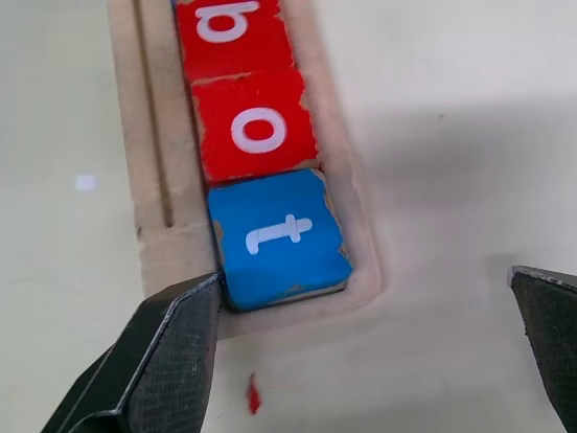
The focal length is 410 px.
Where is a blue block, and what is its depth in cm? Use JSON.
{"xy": [279, 240], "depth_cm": 10.3}
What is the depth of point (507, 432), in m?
0.101
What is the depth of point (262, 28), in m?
0.119
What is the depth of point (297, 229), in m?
0.104
